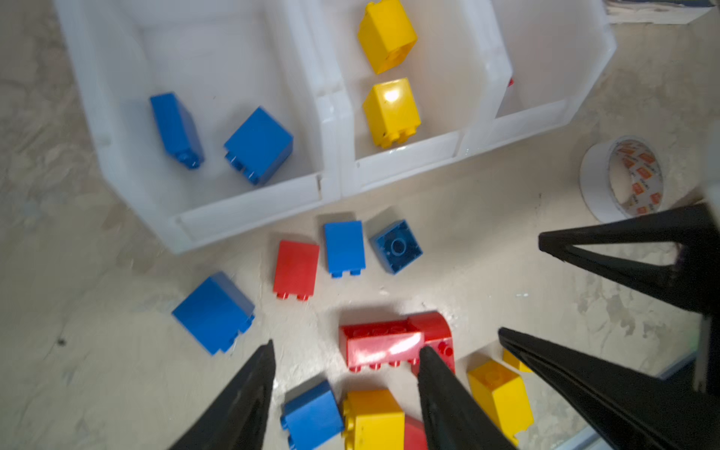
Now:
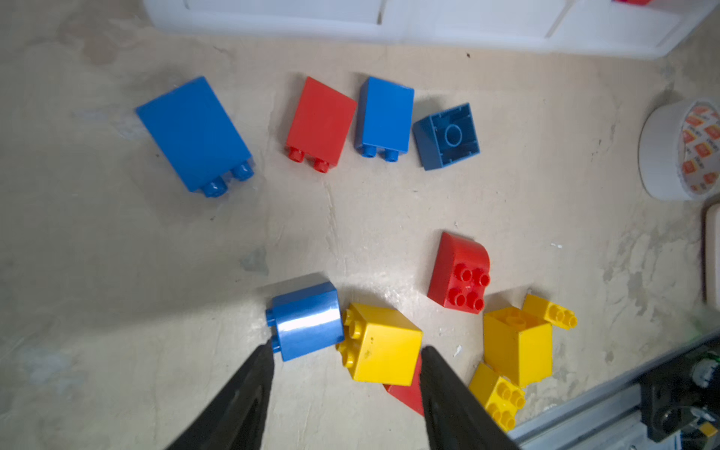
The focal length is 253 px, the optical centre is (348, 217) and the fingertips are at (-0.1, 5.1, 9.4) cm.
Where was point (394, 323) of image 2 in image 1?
[378, 410]
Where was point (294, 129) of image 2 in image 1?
[277, 281]
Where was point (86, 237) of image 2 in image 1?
[148, 395]
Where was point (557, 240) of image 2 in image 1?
[522, 290]
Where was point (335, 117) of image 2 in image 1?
[305, 262]
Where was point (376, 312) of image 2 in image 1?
[367, 399]
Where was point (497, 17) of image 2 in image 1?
[407, 163]
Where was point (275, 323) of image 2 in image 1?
[288, 427]
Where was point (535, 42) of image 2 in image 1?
[445, 161]
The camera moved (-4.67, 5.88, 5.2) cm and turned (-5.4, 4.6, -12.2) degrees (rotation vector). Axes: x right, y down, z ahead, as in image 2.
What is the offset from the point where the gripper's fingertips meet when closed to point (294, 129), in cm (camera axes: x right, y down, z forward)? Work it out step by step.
Match in image 1: (277, 281)
Lens distortion: small, but non-square pixels can throw off triangulation
Depth ≈ 14.1 cm
Right of the camera ≈ -3.0 cm
Down from the camera ≈ -4.6 cm
Offset = (right, down, depth) - fingertips = (-3.0, -4.6, 14.1) - (-0.1, 5.1, 9.4) = (-2.9, -9.7, 4.7) cm
Between the fingers? no
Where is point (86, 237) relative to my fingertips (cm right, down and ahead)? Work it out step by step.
Match in image 1: (148, 395)
Lens distortion: small, but non-square pixels can throw off triangulation
Depth ≈ 12.9 cm
Right of the camera = (x - centre x) · depth / focal length = (86 - 348) · 12.9 / 253 = -13.4 cm
Down from the camera = (y - centre y) · depth / focal length = (237 - 217) · 12.9 / 253 = 1.0 cm
Offset = (right, down, depth) - fingertips = (-13.4, 1.0, 12.9) - (-0.1, 5.1, 9.4) = (-13.3, -4.1, 3.5) cm
Between the fingers? no
